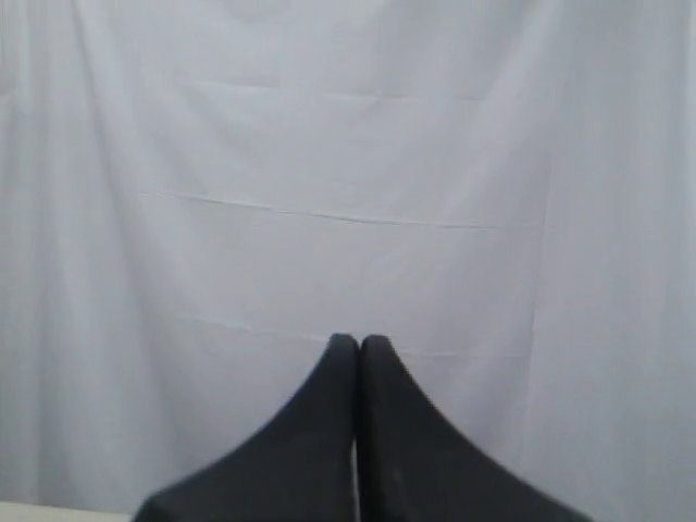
**Question:** Out of the surface at (489, 491) and the surface at (386, 406), which one is the farther away?
**Answer:** the surface at (386, 406)

**Question:** Find which of the surface at (469, 429) and the surface at (513, 488) lies farther from the camera.
**Answer:** the surface at (469, 429)

**Question:** Distance of the surface at (345, 465) from the lens? Give it in inches.
**Answer:** ~2.7 inches

**Question:** Depth check: which is nearer the camera, the surface at (324, 372) or the surface at (323, 427)?
**Answer:** the surface at (323, 427)

**Question:** Report the point-to-point distance between the surface at (513, 488) and the surface at (323, 427). Give it in inches.
**Answer:** ~1.1 inches

